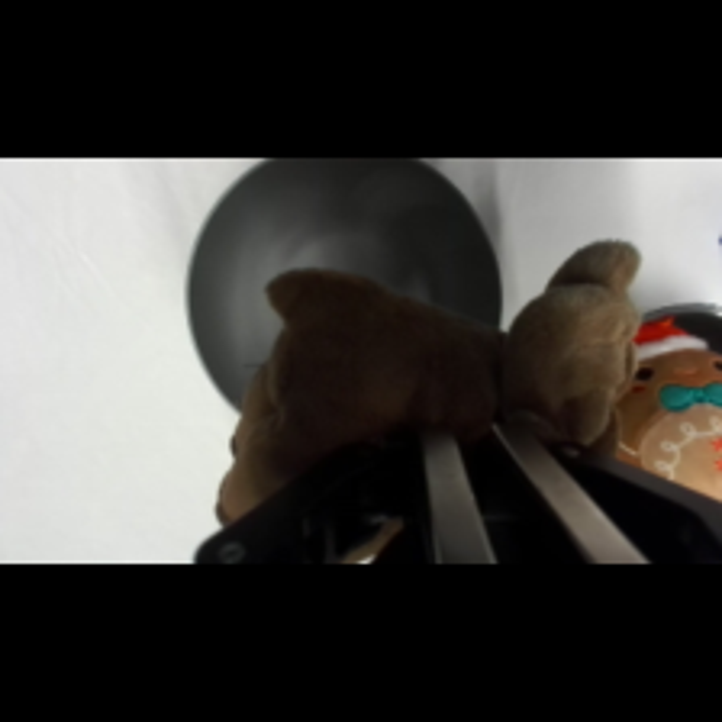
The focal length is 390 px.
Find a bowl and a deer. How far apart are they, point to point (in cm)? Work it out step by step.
Bowl: pixel (323, 243), depth ≈ 26.1 cm
Deer: pixel (378, 378), depth ≈ 12.0 cm
Gap in the image plane ≈ 9.2 cm
Depth gap = 26.1 - 12.0 = 14.1 cm
Distance = √(gap in the image plane² + depth gap²) = √(9.2² + 14.1²) = 16.8 cm
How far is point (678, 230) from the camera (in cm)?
26.6
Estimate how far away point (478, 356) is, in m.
0.13
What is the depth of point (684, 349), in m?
0.23
